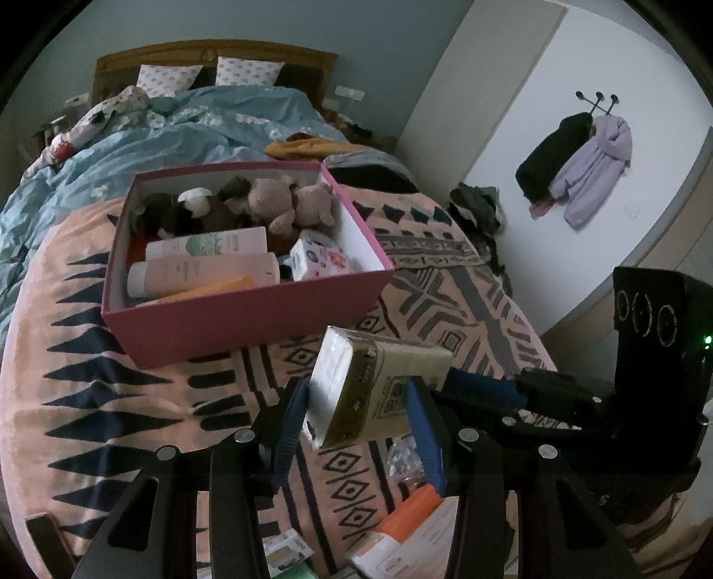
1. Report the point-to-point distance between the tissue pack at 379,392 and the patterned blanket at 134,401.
0.245 meters
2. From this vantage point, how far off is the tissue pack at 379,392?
0.117 meters
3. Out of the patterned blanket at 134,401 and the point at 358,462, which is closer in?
the patterned blanket at 134,401
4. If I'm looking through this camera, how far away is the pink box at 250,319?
0.246 meters
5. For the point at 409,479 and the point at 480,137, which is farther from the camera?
the point at 480,137
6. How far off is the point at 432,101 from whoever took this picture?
1.683 meters
